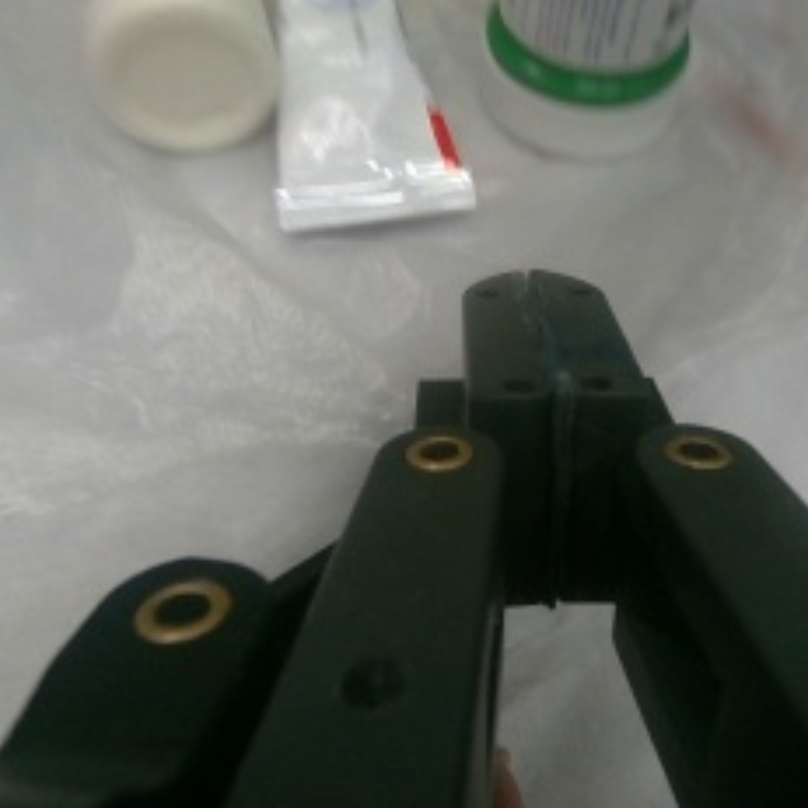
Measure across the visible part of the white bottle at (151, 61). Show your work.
True size ≈ 3.1 cm
Endpoints: (85, 61), (274, 61)
Size in pixels = 274 − 85 = 189 px
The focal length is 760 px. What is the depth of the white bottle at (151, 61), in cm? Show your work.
Depth = focal length × true size ÷ size in pixels = 760 × 3.1 ÷ 189 = 12.5 cm
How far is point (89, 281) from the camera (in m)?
0.124
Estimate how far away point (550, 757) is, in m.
0.095
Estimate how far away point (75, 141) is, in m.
0.139
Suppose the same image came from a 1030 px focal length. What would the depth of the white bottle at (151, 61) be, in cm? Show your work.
Depth = focal length × true size ÷ size in pixels = 1030 × 3.1 ÷ 189 = 16.9 cm
